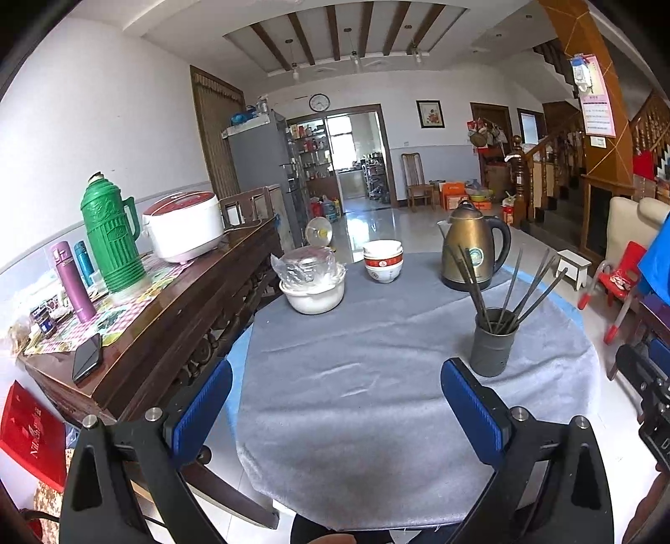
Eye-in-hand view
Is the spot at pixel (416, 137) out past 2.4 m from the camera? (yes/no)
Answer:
Yes
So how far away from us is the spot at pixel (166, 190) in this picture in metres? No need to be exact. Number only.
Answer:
1.6
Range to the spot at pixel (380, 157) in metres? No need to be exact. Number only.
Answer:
4.3
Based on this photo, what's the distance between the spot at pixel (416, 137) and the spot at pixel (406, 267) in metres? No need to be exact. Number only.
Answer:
4.3
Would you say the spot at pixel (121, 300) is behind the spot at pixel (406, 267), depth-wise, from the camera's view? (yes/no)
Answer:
No
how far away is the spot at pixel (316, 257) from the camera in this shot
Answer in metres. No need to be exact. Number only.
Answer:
0.6
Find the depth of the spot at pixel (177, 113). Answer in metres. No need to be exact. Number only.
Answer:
1.6
